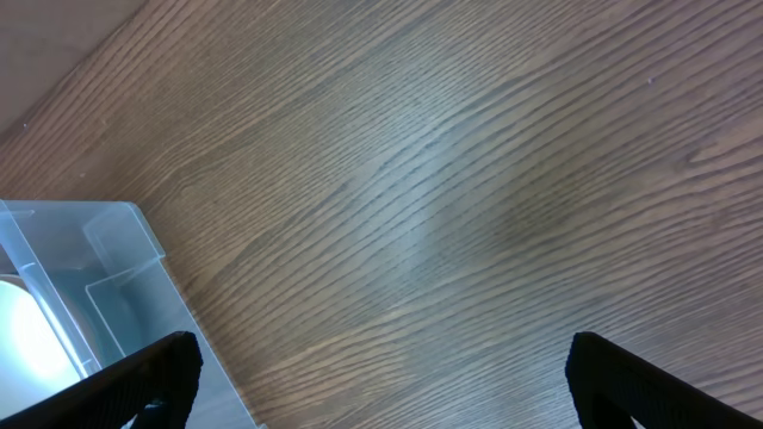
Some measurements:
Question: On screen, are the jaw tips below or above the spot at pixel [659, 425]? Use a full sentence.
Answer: In the photo, the jaw tips are above the spot at pixel [659, 425].

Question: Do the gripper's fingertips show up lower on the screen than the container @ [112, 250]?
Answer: Yes.

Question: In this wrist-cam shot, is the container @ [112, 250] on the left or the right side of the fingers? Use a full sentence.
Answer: Relative to the end effector, the container falls on the left.

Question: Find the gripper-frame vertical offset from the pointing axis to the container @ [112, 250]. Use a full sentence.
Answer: The gripper's vertical error to the container @ [112, 250], expressed in its own frame, is 136 mm down.

